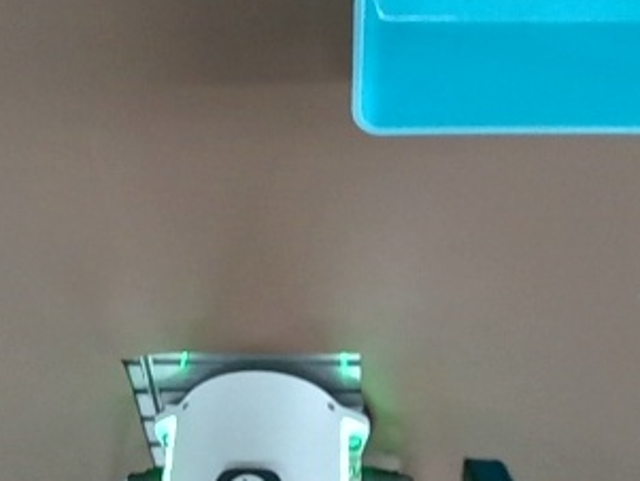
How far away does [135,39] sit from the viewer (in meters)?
0.49

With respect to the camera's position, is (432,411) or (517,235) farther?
(432,411)

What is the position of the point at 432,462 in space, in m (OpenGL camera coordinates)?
(0.103, -0.204, -0.783)

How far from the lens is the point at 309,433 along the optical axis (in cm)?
67.3

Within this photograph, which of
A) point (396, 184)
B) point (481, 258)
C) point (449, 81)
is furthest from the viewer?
point (481, 258)

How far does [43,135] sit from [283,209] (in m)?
0.17

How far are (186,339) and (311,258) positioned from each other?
0.450 ft

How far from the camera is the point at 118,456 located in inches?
30.93

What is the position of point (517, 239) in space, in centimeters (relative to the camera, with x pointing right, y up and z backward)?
(14.0, 0.2, -59.5)

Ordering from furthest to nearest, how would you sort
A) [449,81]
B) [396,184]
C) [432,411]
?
[432,411], [396,184], [449,81]

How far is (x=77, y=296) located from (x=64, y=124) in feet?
0.54

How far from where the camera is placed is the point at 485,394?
0.71m

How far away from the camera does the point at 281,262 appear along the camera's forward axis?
611 mm

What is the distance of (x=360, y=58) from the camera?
37.5 centimetres

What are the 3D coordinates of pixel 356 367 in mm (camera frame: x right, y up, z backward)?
(29, -103, -691)

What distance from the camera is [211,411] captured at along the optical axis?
66.5 centimetres

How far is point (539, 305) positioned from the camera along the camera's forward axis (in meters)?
0.64

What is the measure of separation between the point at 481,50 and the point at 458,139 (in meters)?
0.09

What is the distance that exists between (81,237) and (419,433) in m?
0.35

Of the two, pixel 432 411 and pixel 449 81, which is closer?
pixel 449 81

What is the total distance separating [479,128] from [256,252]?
244 millimetres

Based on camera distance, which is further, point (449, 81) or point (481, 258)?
point (481, 258)

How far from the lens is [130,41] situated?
0.49 meters
